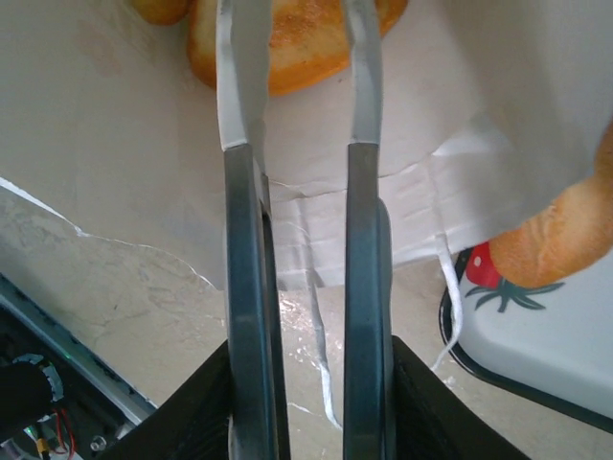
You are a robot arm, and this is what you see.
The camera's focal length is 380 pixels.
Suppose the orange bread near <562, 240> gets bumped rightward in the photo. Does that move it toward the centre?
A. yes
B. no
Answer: B
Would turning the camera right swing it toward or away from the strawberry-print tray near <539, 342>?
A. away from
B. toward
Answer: B
